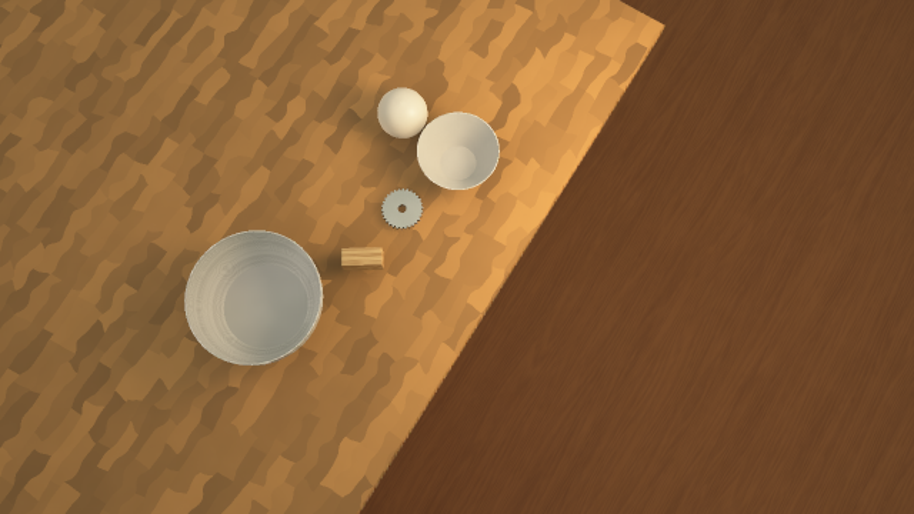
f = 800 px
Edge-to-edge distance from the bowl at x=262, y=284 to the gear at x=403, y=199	11.6 centimetres
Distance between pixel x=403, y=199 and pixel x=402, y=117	10.7 centimetres
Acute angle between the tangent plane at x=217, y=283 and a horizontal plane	55 degrees
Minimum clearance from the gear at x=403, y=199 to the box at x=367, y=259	3.5 centimetres
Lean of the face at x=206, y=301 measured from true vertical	29 degrees
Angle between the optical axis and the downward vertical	13 degrees
